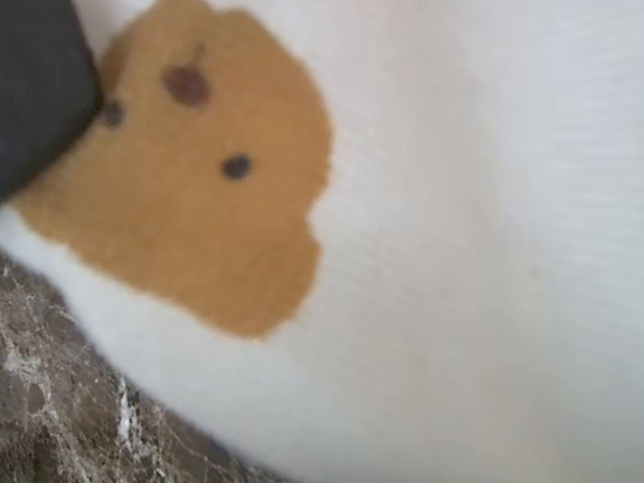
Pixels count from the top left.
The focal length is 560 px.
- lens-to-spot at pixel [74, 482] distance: 27.2 cm
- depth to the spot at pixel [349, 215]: 6.2 cm
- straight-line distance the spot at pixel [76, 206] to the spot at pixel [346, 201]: 3.1 cm
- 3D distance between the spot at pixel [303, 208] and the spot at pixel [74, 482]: 27.1 cm
